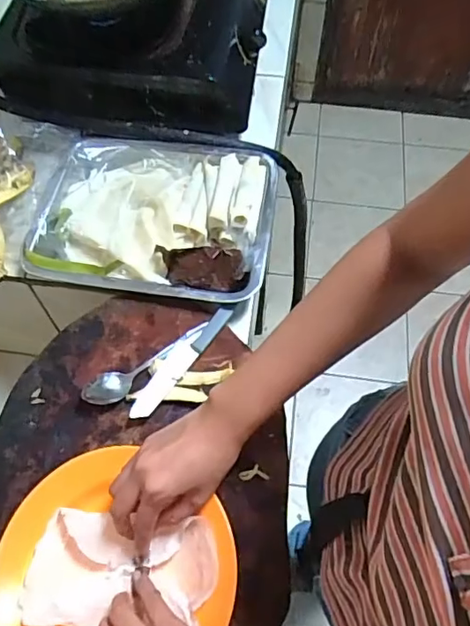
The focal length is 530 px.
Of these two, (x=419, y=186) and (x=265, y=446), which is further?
(x=419, y=186)

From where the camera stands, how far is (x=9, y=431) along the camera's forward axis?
56.7 centimetres

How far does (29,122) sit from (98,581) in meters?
0.580

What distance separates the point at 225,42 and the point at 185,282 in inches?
15.11

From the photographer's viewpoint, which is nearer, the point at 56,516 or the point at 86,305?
the point at 56,516

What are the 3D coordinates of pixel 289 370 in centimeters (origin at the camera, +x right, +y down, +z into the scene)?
(4.6, 4.8, 45.5)

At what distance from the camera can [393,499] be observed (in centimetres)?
31.4

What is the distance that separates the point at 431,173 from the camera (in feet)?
6.179

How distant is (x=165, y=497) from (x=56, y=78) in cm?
59.2

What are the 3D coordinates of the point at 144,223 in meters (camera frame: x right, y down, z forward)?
(-0.118, -0.117, 0.684)

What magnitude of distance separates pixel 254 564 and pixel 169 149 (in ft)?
1.741

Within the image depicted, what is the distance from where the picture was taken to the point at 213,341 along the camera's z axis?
61.0 cm

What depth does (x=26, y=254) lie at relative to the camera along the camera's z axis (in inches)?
25.39

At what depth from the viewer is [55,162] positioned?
0.758m

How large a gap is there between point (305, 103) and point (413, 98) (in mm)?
373

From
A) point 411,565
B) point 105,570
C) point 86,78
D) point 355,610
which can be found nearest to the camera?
point 411,565

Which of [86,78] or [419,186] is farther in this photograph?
[419,186]

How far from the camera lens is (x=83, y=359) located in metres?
0.606

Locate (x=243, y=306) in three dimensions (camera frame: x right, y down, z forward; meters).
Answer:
(0.010, -0.009, 0.642)

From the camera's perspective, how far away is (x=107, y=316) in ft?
2.068

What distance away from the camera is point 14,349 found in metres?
0.910

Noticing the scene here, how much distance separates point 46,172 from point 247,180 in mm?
304

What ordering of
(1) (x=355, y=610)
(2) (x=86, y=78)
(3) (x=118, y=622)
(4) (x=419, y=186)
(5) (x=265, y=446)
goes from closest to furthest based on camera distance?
1. (1) (x=355, y=610)
2. (3) (x=118, y=622)
3. (5) (x=265, y=446)
4. (2) (x=86, y=78)
5. (4) (x=419, y=186)
